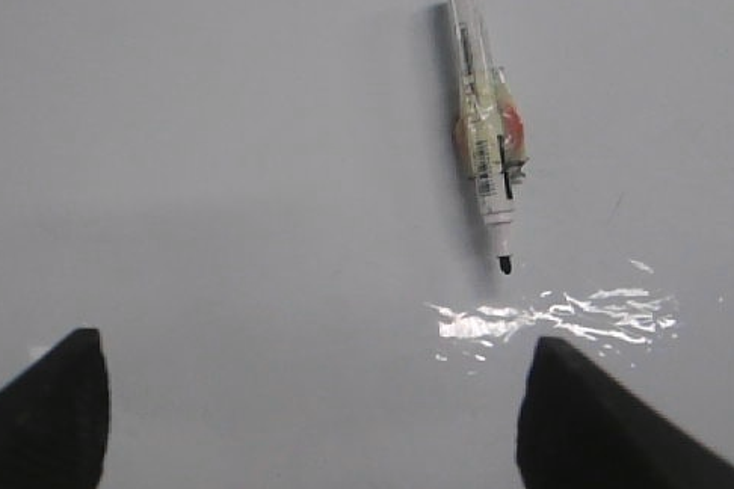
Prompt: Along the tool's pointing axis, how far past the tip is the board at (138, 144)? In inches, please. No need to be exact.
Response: 10 inches

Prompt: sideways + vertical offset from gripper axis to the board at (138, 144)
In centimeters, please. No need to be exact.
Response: Left 8 centimeters, then down 4 centimeters

